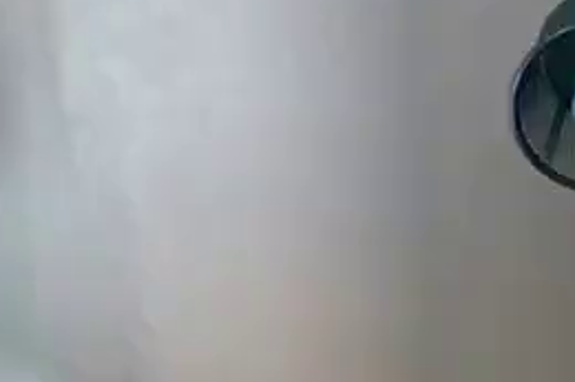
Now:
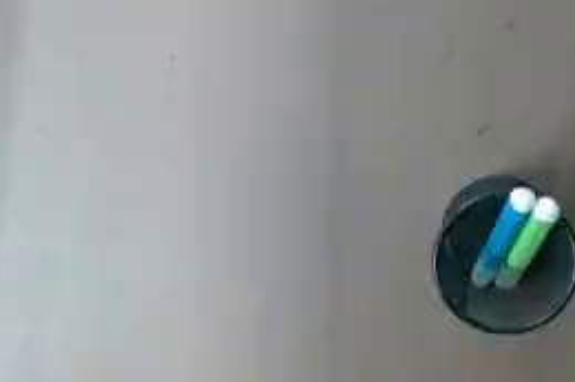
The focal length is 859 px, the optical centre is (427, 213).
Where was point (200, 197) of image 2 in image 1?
[260, 19]
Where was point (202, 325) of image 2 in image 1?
[277, 160]
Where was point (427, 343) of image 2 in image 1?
[523, 182]
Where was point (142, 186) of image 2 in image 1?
[198, 8]
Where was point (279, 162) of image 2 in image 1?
out of view
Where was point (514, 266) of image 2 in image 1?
out of view
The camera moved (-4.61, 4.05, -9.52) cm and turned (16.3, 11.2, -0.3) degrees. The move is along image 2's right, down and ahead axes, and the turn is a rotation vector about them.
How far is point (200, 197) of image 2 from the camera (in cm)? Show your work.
Same point in image 1: (260, 19)
Lens distortion: small
Corrected for the turn = (260, 19) rotated by (-16.3, -11.2, 0.3) degrees = (82, 262)
Disparity in x = 82 − 200 = -118 px
Pixels from centre = 82 − 427 = -345 px
Depth = (focal length × move right − pixels from centre × move ahead) ÷ disparity = (859 × (-4.61) − (-345) × (-9.52)) ÷ (-118) = (-3959.99 − 3284.4) ÷ (-118) = -7244.39 ÷ (-118) = 61.4 cm
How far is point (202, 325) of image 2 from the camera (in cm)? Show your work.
Same point in image 1: (277, 160)
Lens distortion: small
Corrected for the turn = (277, 160) rotated by (-16.3, -11.2, 0.3) degrees = (88, 411)
Disparity in x = 88 − 202 = -114 px
Pixels from centre = 88 − 427 = -339 px
Depth = (focal length × move right − pixels from centre × move ahead) ÷ disparity = (859 × (-4.61) − (-339) × (-9.52)) ÷ (-114) = (-3959.99 − 3227.28) ÷ (-114) = -7187.27 ÷ (-114) = 63.0 cm
